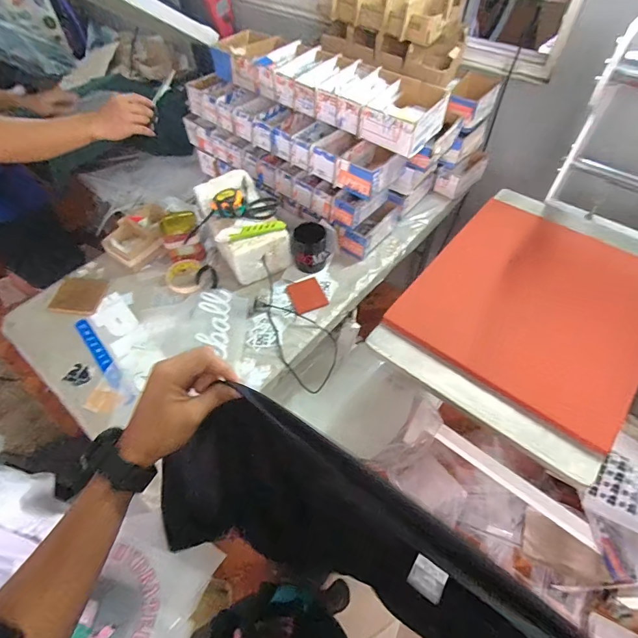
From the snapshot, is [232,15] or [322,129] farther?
[232,15]

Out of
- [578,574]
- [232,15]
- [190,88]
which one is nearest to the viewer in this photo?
[190,88]

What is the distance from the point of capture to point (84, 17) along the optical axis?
1.918 m

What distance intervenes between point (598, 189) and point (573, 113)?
0.209m

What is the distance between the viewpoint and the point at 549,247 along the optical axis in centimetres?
76.9

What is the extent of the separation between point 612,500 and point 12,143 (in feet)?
6.015

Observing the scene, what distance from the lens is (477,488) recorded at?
132.4 centimetres

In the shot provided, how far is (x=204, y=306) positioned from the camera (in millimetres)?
886

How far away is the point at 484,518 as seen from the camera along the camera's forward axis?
128.4cm

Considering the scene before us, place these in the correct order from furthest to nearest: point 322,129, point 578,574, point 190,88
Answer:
point 578,574 > point 190,88 > point 322,129

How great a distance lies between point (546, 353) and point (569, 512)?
87.7 centimetres

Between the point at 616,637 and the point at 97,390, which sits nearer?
the point at 97,390

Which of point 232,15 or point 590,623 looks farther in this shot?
point 232,15

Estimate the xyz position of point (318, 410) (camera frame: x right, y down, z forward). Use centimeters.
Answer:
(-0.1, 24.5, 102.6)

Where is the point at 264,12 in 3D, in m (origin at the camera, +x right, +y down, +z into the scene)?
(-0.205, -1.161, 1.444)

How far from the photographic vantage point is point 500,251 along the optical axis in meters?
0.778

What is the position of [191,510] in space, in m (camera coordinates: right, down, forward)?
(-0.151, 0.227, 0.453)

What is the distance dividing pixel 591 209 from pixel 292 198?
81.4 centimetres

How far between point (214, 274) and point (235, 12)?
116.0cm

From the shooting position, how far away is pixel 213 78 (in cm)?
108.3

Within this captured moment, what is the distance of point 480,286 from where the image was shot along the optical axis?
2.442 feet

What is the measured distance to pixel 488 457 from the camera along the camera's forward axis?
134.2 cm

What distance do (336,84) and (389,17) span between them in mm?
217
